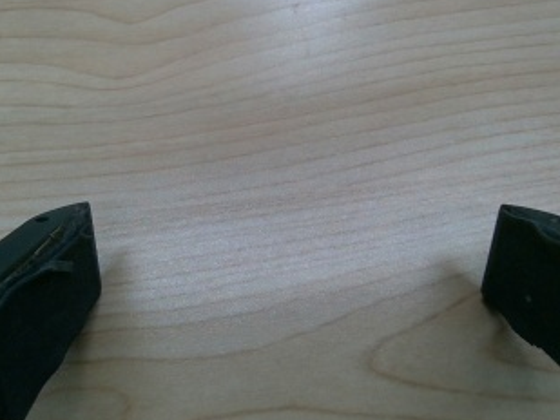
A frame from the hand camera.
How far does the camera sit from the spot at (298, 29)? 13.6 cm
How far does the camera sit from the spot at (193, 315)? 9.5 cm
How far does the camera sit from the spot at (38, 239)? 6.6 cm
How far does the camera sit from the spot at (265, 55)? 13.0 cm
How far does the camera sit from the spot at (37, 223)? 7.1 cm
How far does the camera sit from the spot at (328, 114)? 12.2 cm
